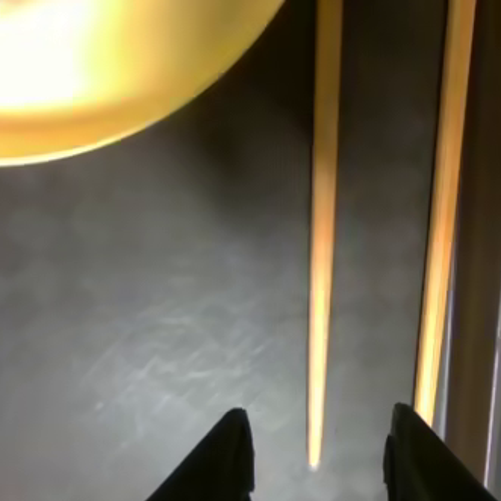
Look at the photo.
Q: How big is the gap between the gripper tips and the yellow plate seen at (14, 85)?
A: The yellow plate seen at (14, 85) lies roughly 0.124 m from the fingertips.
